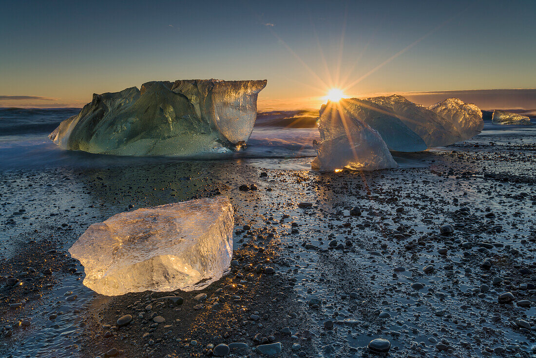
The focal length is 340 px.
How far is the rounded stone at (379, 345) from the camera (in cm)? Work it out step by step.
Edge pixels: (368, 345), (390, 345)
Actual size: about 16.7 cm
Size in the image = 390 - 368 = 22 px
Depth = focal length * actual size / size in the image = 340 * 16.7 / 22 = 258.1 cm
